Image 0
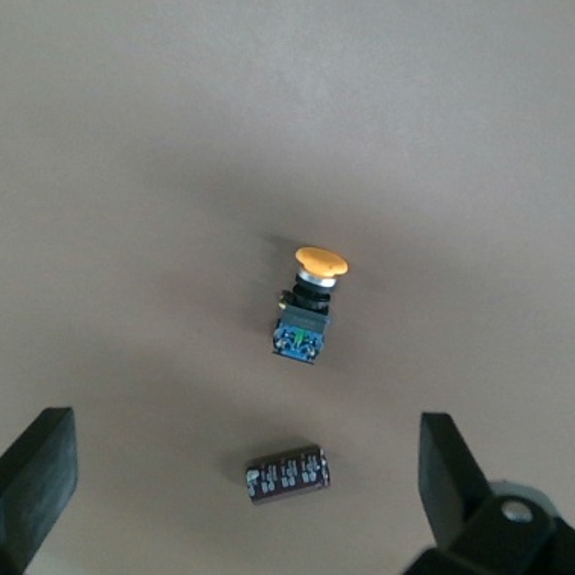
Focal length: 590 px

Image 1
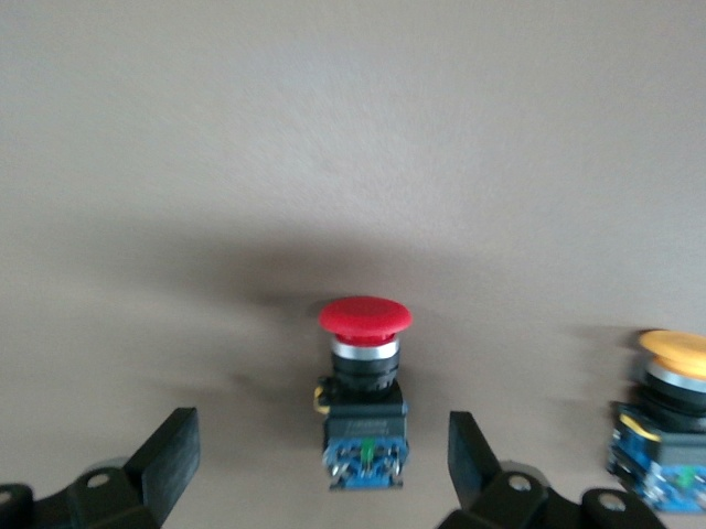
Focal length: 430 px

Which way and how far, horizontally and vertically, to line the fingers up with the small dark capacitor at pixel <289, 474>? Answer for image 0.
Right: 11 mm, down: 173 mm.
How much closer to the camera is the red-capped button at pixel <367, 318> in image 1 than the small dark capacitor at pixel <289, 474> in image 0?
272 mm.
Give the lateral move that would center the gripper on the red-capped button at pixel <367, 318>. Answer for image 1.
Right: 16 mm.
